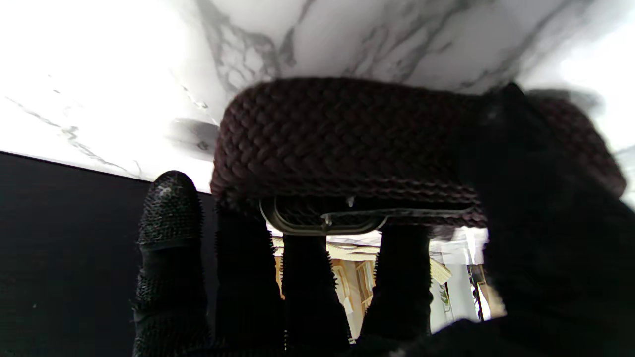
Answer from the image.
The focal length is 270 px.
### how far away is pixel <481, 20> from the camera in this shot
6.6 cm

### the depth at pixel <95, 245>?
14.0 cm

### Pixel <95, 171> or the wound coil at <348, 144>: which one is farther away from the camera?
pixel <95, 171>

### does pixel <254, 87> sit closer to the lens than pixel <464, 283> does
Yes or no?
yes

